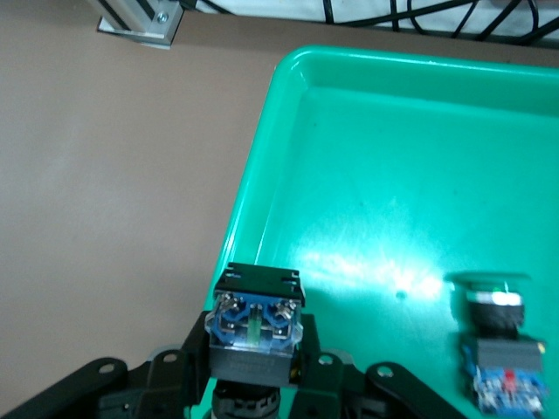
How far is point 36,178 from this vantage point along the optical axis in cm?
31.3

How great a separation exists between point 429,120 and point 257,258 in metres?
0.167

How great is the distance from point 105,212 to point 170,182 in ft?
0.211

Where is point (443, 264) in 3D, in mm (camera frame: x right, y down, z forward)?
(110, 36, 229)

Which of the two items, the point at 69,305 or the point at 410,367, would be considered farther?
the point at 69,305

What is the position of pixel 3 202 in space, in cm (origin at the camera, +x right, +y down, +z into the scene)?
(-26.2, -0.8, 31.4)

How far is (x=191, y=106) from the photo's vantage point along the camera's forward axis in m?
0.298

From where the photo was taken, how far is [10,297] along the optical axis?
0.290 m

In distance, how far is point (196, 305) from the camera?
0.256 meters

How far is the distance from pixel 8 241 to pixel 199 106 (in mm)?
212

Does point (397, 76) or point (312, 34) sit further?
point (312, 34)

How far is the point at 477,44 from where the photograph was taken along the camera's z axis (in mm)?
262

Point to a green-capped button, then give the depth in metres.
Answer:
(498,336), 0.192 metres

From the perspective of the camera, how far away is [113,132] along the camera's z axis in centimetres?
30.8

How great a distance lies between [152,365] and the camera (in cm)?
11.4

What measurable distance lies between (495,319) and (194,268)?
205 millimetres

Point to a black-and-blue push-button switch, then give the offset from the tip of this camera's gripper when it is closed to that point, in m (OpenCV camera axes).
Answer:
[255, 327], offset (0.001, -0.017, -0.040)

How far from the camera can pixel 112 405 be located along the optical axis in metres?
0.102

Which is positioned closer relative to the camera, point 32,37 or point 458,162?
point 458,162
